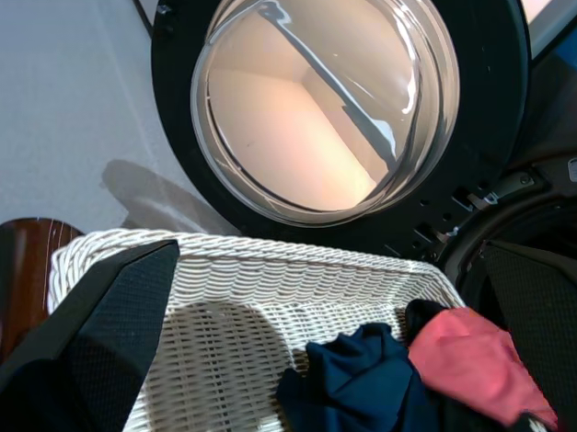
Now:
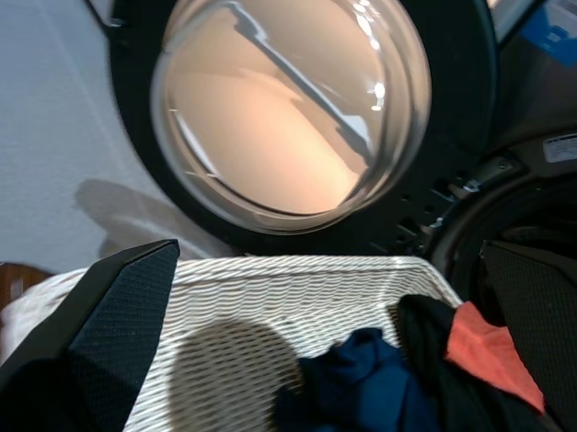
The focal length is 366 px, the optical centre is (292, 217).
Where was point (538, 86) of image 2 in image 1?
[568, 105]
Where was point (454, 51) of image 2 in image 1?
[487, 63]
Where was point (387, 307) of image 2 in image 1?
[396, 310]
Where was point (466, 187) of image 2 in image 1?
[486, 198]
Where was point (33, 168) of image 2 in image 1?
[66, 144]
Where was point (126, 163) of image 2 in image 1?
[153, 148]
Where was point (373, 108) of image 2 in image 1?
[403, 110]
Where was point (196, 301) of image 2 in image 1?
[216, 275]
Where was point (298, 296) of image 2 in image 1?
[311, 286]
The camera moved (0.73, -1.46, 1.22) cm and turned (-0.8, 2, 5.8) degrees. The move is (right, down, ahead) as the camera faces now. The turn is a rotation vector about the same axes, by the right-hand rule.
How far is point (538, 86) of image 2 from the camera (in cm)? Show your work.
Match in image 1: (568, 105)
Lens distortion: small
Without the rotation = (568, 105) rotated by (0.8, -2, -5.8) degrees = (537, 76)
Parallax in y = 76 - 86 = -10 px
Pixels from centre = 76 - 217 = -141 px
Depth = (focal length · move down - pixels from centre · move ahead) / parallax = (366 · (-1.46) - (-141) · 1.22) / (-10) = (-534.36 - (-172.02)) / (-10) = -362.34 / (-10) = 36.2 cm
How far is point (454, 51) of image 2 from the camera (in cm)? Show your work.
Match in image 1: (487, 63)
Lens distortion: small
Without the rotation = (487, 63) rotated by (0.8, -2, -5.8) degrees = (456, 42)
Parallax in y = 42 - 51 = -9 px, too small to triangulate
Depth by eye ≈ 32.9 cm
